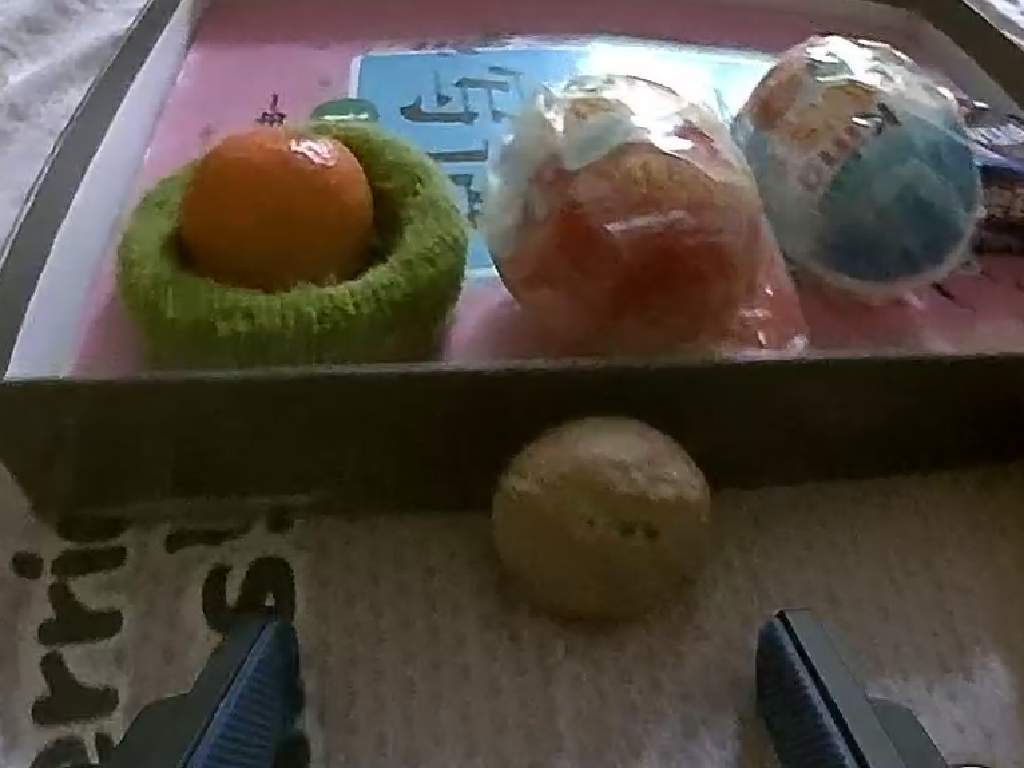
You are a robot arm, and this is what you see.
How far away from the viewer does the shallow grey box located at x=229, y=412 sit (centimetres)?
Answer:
Maybe 12.1 cm.
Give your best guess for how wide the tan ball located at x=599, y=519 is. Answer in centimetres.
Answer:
Somewhere near 3.3 cm.
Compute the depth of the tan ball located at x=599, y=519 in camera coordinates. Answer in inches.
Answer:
4.6 in, roughly.
